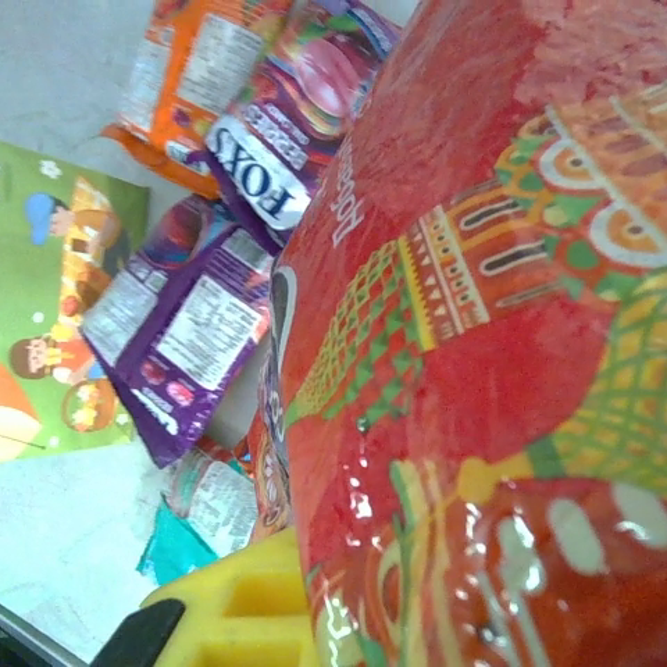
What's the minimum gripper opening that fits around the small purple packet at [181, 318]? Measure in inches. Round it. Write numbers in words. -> Five inches.
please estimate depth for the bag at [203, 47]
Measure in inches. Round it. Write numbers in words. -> Fifteen inches.
